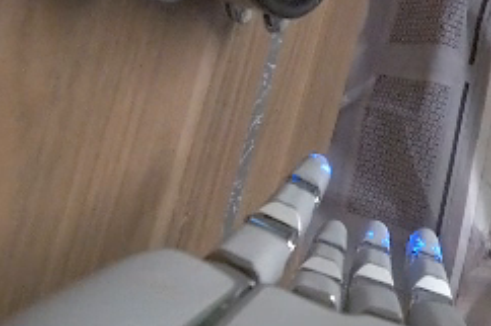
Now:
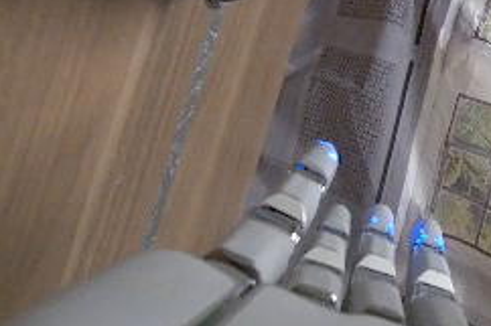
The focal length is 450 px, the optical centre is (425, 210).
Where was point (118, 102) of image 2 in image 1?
[180, 137]
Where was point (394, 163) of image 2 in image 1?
[453, 188]
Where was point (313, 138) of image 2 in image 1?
[370, 168]
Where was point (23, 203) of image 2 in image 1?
[84, 248]
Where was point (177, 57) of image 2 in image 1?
[237, 90]
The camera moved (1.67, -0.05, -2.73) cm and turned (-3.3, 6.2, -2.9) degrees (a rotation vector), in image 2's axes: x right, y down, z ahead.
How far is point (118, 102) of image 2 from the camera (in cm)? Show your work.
In image 1: (180, 137)
Lens distortion: small, but non-square pixels can throw off triangulation
Depth by eye: about 22.5 cm
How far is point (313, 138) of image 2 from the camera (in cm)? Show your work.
In image 1: (370, 168)
Lens distortion: small, but non-square pixels can throw off triangulation
Depth by eye: about 57.1 cm
